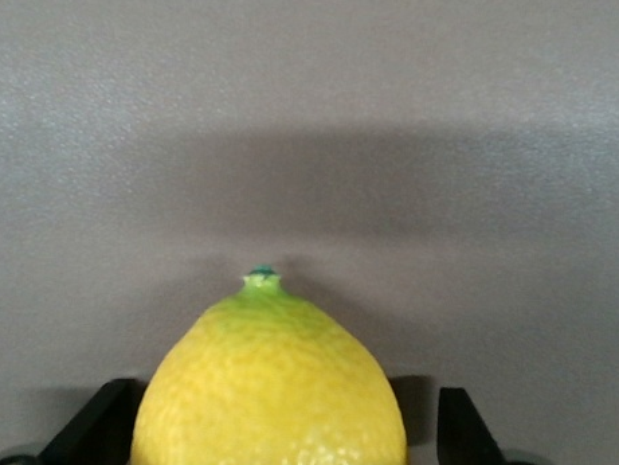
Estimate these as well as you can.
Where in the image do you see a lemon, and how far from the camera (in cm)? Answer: column 271, row 410, 9.6 cm
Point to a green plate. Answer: Not in view
